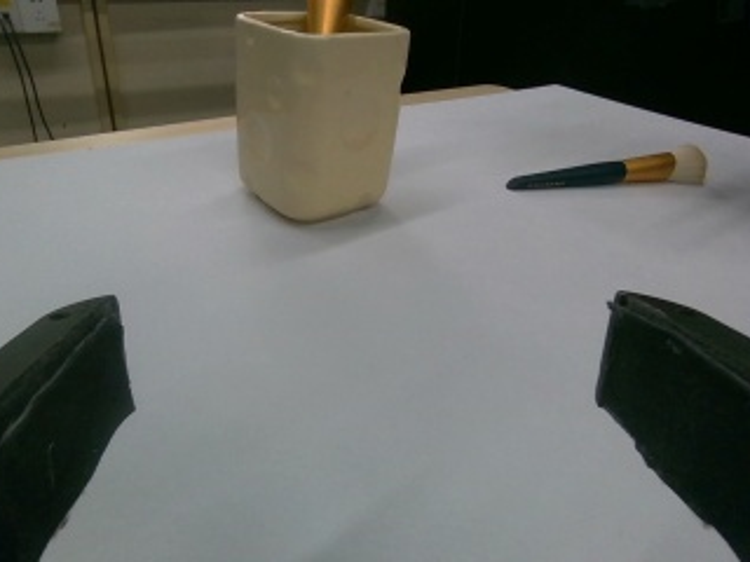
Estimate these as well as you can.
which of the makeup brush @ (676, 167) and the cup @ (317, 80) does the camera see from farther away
Looks like the makeup brush.

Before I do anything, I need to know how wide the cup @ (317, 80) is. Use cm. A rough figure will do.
Maybe 10 cm.

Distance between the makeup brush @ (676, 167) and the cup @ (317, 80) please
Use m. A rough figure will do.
Somewhere around 0.32 m.

